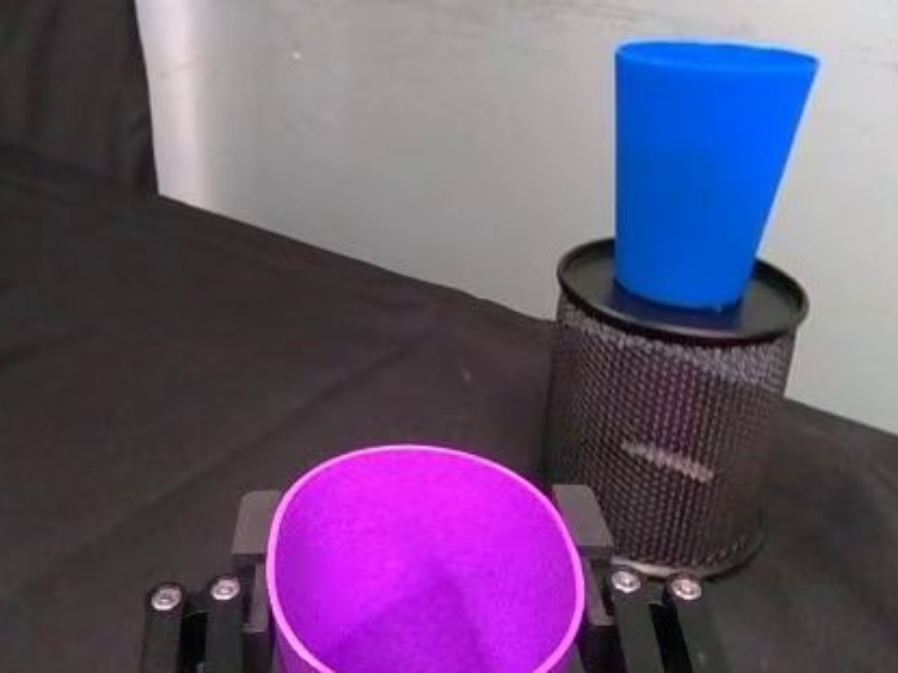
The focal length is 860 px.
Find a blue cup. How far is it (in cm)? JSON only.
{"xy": [708, 113], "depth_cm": 25.6}
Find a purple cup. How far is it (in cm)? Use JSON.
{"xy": [425, 572], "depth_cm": 16.8}
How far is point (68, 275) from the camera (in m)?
0.535
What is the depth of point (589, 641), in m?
0.138
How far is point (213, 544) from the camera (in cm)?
30.9
